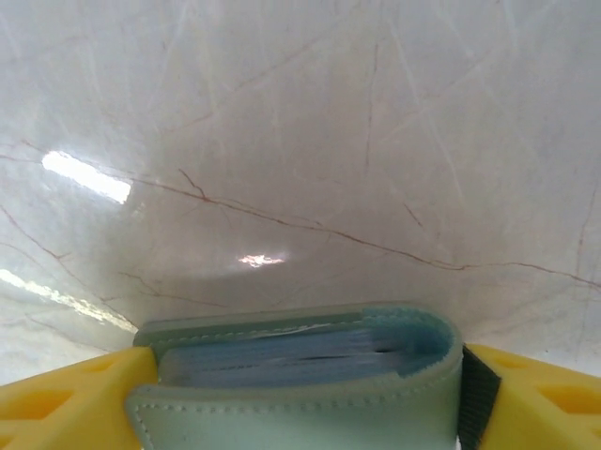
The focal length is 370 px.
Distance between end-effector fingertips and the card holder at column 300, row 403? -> I estimate 24 mm.
